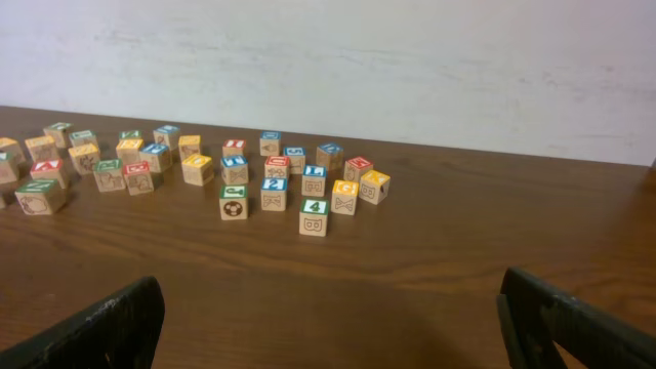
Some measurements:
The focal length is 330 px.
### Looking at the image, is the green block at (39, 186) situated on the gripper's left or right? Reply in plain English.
Looks like left.

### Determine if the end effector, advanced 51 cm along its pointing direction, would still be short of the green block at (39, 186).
No

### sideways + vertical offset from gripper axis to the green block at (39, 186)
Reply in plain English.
Move the gripper 32.3 cm left and 8.6 cm down.

